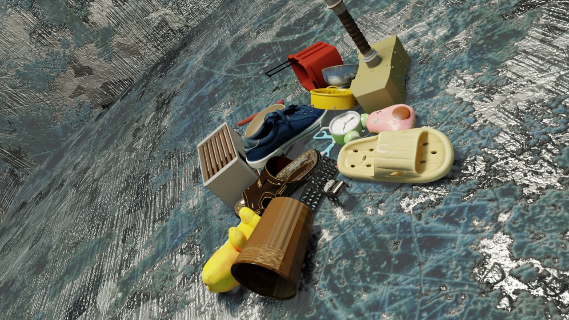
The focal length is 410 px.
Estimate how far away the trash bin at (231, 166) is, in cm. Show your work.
Edges: (202, 140), (248, 187)
Actual size across the line of sight ≈ 18.5 cm
Apparent size = √((248 - 202)² + (187 - 140)²) = 66 px
Distance from the camera = focal length × actual size / apparent size = 410 × 18.5 / 66 = 114.9 cm
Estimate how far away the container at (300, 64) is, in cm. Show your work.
Edges: (268, 76), (334, 46)
Actual size across the line of sight ≈ 21.4 cm
Apparent size = √((334 - 268)² + (76 - 46)²) = 72 px
Distance from the camera = focal length × actual size / apparent size = 410 × 21.4 / 72 = 121.9 cm
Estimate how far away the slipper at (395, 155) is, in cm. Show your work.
Edges: (338, 155), (454, 155)
Actual size across the line of sight ≈ 23.0 cm
Apparent size = 454 - 338 = 116 px
Distance from the camera = focal length × actual size / apparent size = 410 × 23.0 / 116 = 81.3 cm
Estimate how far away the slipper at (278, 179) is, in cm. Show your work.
Edges: (236, 216), (316, 150)
Actual size across the line of sight ≈ 25.2 cm
Apparent size = √((316 - 236)² + (216 - 150)²) = 104 px
Distance from the camera = focal length × actual size / apparent size = 410 × 25.2 / 104 = 99.3 cm
